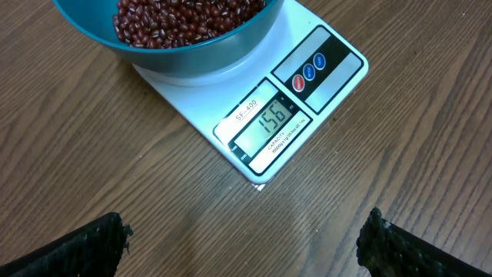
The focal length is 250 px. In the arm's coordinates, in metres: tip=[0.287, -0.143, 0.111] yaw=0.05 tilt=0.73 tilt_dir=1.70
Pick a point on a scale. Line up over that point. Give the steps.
Scale: pixel (327, 73)
Where the gripper would land: (254, 217)
Error right in the picture ≈ 0.065 m
Error up in the picture ≈ 0.124 m
Picture right, in the arm's axes = (cos(yaw), sin(yaw)) = (cos(0.05), sin(0.05)) = (0.999, 0.050)
Picture up, in the arm's axes = (-sin(yaw), cos(yaw)) = (-0.050, 0.999)
Move = error right · picture right + error up · picture up = 0.065 · (0.999, 0.050) + 0.124 · (-0.050, 0.999) = (0.059, 0.127) m
Target = tip + move = (0.287, -0.143) + (0.059, 0.127) = (0.346, -0.016) m
Length of the move = √(0.059² + 0.127²) = 0.140 m
Lined up already (within 0.02 m)? 0.140 ≥ 0.02, so no
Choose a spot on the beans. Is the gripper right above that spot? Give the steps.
Beans: pixel (184, 18)
Where the gripper would land: (254, 217)
Error right in the picture ≈ -0.053 m
Error up in the picture ≈ 0.152 m
Picture right, in the arm's axes = (cos(yaw), sin(yaw)) = (cos(0.05), sin(0.05)) = (0.999, 0.050)
Picture up, in the arm's axes = (-sin(yaw), cos(yaw)) = (-0.050, 0.999)
Move = error right · picture right + error up · picture up = -0.053 · (0.999, 0.050) + 0.152 · (-0.050, 0.999) = (-0.061, 0.149) m
Target = tip + move = (0.287, -0.143) + (-0.061, 0.149) = (0.226, 0.006) m
Length of the move = √((-0.061)² + 0.149²) = 0.161 m
Lined up (within 0.02 m)? 0.161 ≥ 0.02, so no
